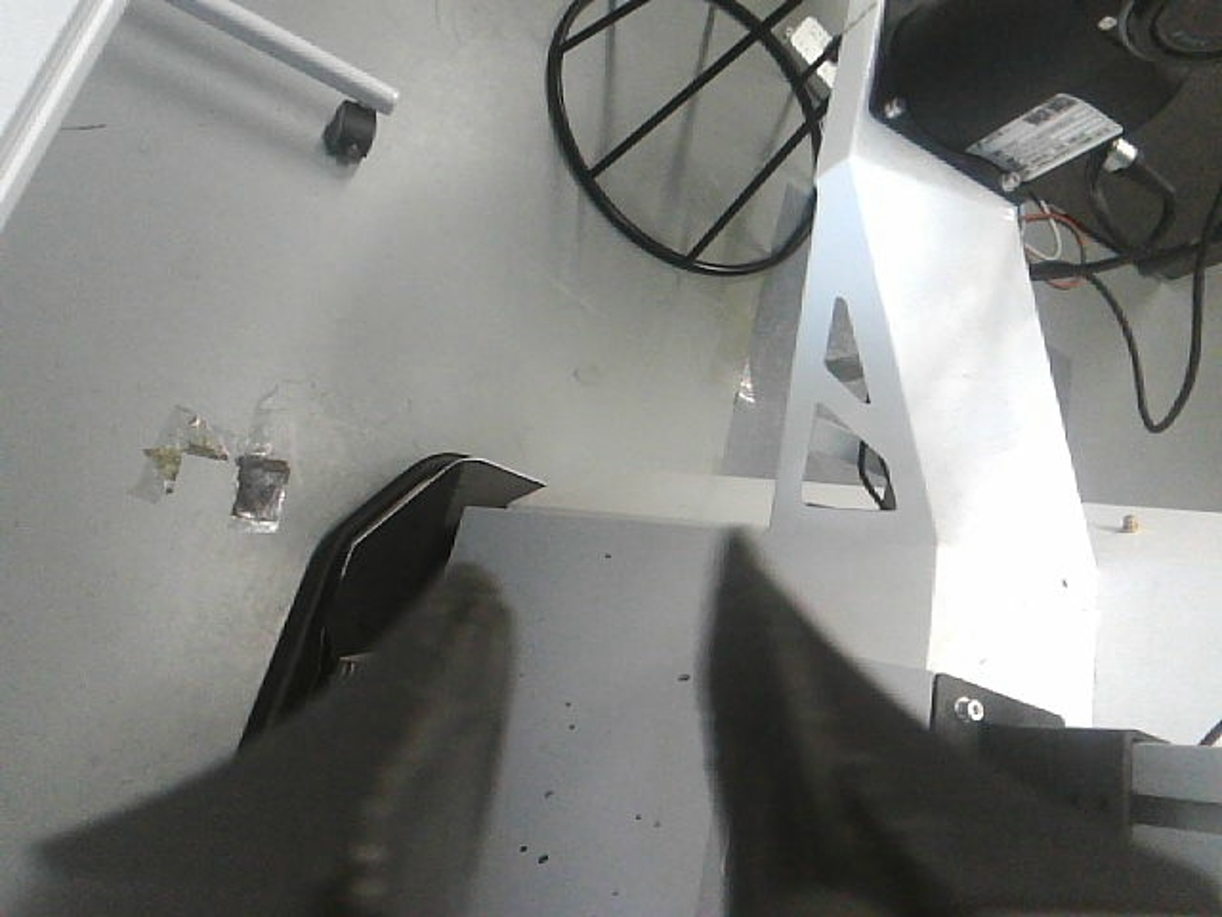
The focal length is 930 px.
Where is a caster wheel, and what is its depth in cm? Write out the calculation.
Position in the image: (346, 130)
Edges: (327, 125), (372, 141)
Size in pixels = sqrt((372 - 327)^2 + (141 - 125)^2) = 48 px
Real size ≈ 5.4 cm
Distance = focal length * real size / size in pixels = 930 * 5.4 / 48 = 104.6 cm
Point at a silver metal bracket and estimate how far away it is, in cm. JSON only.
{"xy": [936, 383], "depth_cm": 46.6}
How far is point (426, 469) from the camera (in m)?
1.016
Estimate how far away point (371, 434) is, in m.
1.061
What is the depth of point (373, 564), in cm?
92.3
